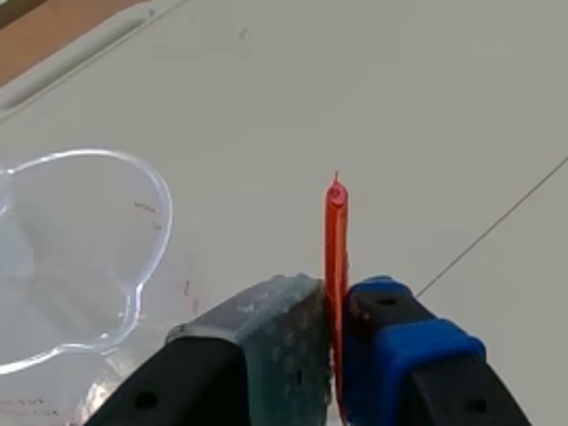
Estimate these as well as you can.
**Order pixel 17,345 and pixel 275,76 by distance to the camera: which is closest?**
pixel 17,345

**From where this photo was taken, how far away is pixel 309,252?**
363mm

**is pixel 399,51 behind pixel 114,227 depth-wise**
yes

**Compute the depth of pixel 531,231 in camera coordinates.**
339mm

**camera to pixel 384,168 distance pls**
384mm

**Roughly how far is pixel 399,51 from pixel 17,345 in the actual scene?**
235mm

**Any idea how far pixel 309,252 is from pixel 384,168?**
56mm

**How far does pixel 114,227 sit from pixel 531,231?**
169mm

